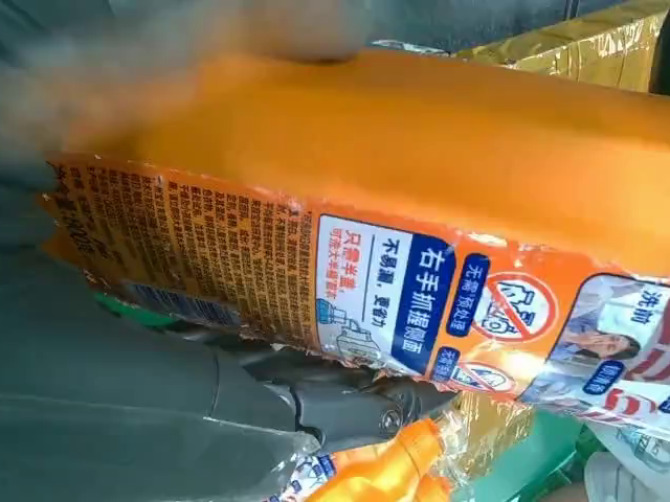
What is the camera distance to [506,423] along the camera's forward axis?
55.2 cm

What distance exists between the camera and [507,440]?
23.70 inches

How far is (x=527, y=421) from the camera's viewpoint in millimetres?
604

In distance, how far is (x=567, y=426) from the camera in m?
0.75

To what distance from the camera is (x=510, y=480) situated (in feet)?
2.41
